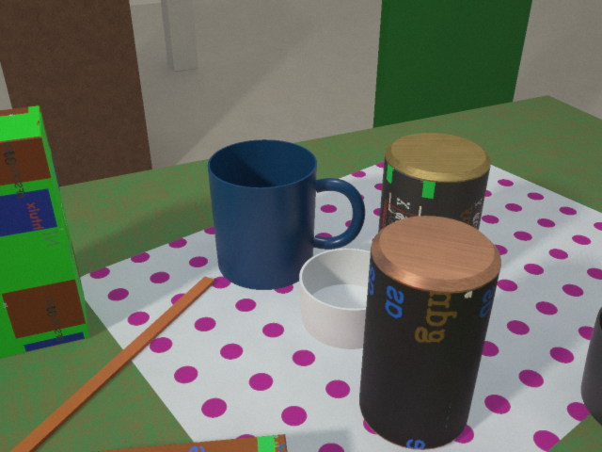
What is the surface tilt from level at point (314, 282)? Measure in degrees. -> 86 degrees
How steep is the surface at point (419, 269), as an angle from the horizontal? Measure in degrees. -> 1 degree
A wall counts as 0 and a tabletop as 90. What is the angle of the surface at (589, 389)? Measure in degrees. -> 5 degrees
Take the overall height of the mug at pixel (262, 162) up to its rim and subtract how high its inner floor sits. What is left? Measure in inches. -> 3.4 inches
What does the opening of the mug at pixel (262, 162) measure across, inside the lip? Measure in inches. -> 3.1 inches
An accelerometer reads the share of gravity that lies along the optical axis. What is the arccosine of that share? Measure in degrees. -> 58 degrees
